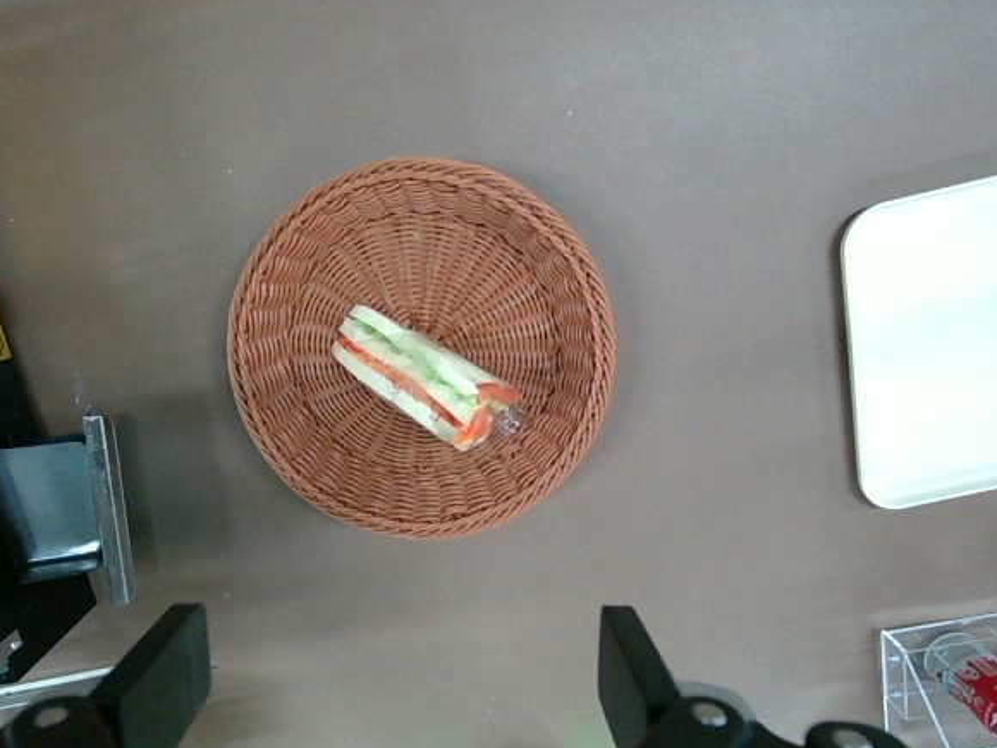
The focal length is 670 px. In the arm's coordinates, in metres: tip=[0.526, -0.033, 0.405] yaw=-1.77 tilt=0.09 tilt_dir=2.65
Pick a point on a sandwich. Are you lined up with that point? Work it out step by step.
Sandwich: at (418, 377)
Spot straight below the gripper: (448, 371)
Gap right in the picture: about -0.021 m
Gap up in the picture: about -0.005 m
Picture right, in the arm's axes = (cos(yaw), sin(yaw)) = (cos(-1.77), sin(-1.77)) = (-0.198, -0.980)
Picture up, in the arm's axes = (-sin(yaw), cos(yaw)) = (0.980, -0.198)
Move = gap right * picture right + gap up * picture up = -0.021 * (-0.198, -0.980) + (-0.005) * (0.980, -0.198) = (-0.001, 0.022) m
New position = tip + move = (0.526, -0.033) + (-0.001, 0.022) = (0.525, -0.011) m
Length of the move = sqrt((-0.001)^2 + 0.022^2) = 0.022 m
Lined up (within 0.02 m)? 0.022 >= 0.02, so no
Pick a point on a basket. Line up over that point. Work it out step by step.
Basket: at (289, 444)
Spot straight below the gripper: (448, 371)
Gap right in the picture: about -0.131 m
Gap up in the picture: about -0.072 m
Picture right, in the arm's axes = (cos(yaw), sin(yaw)) = (cos(-1.77), sin(-1.77)) = (-0.198, -0.980)
Picture up, in the arm's axes = (-sin(yaw), cos(yaw)) = (0.980, -0.198)
Move = gap right * picture right + gap up * picture up = -0.131 * (-0.198, -0.980) + (-0.072) * (0.980, -0.198) = (-0.045, 0.143) m
New position = tip + move = (0.526, -0.033) + (-0.045, 0.143) = (0.481, 0.110) m
Length of the move = sqrt((-0.045)^2 + 0.143^2) = 0.150 m
Lined up before the move (within 0.02 m)? 0.150 >= 0.02, so no
